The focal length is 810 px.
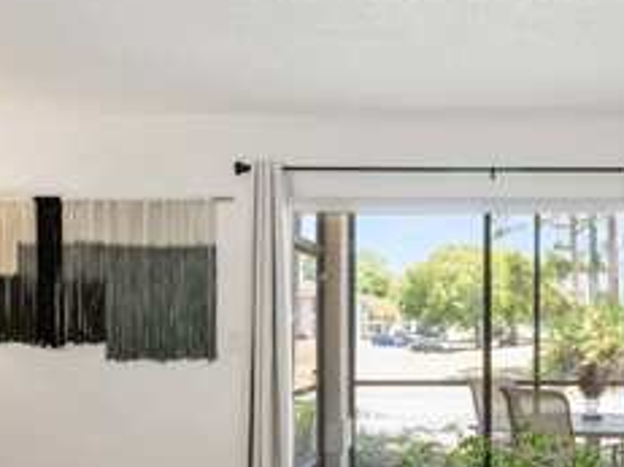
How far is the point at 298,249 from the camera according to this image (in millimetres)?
5222

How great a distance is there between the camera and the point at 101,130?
4927mm

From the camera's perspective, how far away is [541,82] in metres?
3.77

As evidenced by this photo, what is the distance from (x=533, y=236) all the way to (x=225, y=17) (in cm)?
225

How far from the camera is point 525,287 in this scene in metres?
4.67

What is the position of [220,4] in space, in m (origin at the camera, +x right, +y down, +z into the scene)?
(-0.29, -0.81, 3.14)

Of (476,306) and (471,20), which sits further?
(476,306)

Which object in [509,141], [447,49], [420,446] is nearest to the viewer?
[420,446]

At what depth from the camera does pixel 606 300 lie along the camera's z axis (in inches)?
179

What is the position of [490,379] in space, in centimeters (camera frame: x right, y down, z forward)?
(107, 87, 471)

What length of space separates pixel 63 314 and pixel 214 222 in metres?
0.97

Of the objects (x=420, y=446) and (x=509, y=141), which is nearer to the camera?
(x=420, y=446)

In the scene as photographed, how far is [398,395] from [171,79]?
2.54 m

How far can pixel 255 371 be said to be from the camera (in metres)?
4.49

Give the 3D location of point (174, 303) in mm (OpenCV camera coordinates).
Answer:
(-702, 398, 4711)

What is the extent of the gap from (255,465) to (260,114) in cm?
190

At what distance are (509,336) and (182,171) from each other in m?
2.07

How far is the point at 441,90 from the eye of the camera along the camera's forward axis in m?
4.02

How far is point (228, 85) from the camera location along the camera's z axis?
13.7 feet

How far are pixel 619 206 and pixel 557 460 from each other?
196cm

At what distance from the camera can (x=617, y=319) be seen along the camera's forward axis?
14.8ft

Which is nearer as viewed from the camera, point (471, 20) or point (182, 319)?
point (471, 20)

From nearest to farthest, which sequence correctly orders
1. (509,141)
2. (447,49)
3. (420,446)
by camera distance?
(420,446), (447,49), (509,141)
